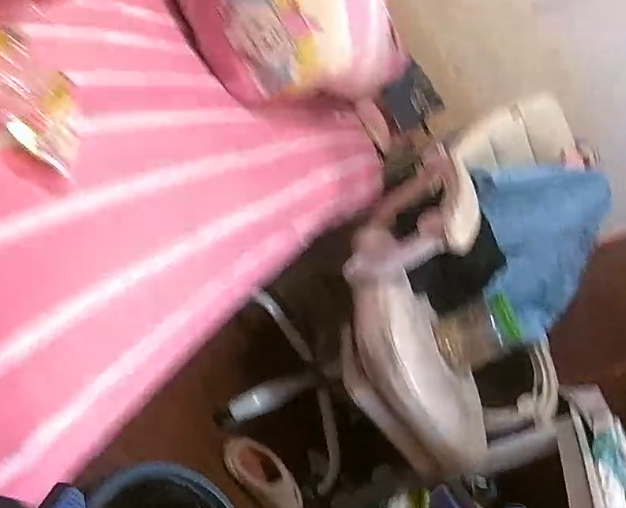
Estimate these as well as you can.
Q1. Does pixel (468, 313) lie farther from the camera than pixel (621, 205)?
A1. no

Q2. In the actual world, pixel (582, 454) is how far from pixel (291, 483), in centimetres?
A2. 69.4 centimetres

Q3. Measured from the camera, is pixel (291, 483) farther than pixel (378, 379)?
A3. yes

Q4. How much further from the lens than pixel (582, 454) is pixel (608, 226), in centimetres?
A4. 82.0 centimetres

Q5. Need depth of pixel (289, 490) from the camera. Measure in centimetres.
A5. 101.2 centimetres

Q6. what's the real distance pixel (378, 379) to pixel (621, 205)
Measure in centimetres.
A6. 143.9 centimetres

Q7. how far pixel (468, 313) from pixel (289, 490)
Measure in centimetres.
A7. 58.3 centimetres

